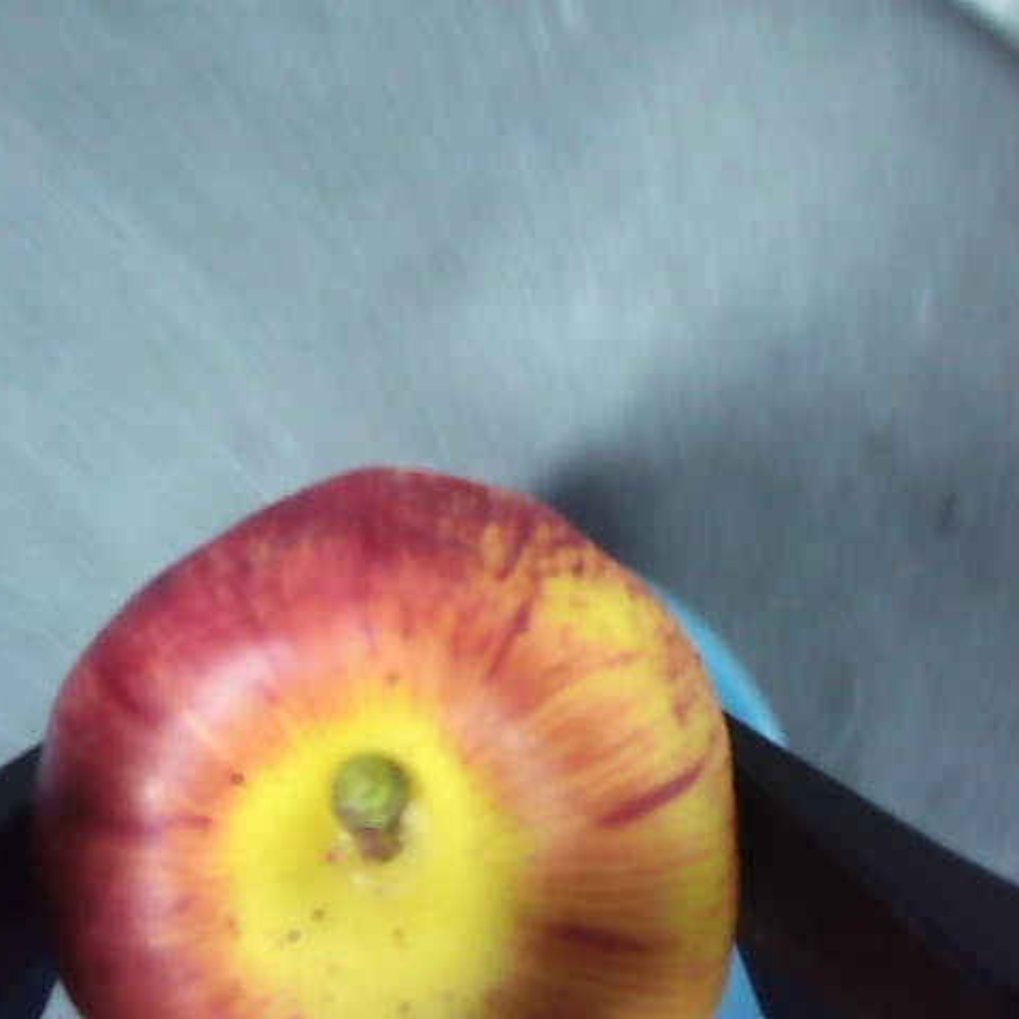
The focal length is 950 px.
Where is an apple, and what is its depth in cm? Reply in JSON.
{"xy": [389, 758], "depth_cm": 8.0}
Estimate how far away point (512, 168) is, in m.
0.258
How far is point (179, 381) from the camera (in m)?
0.251
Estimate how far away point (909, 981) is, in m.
0.075
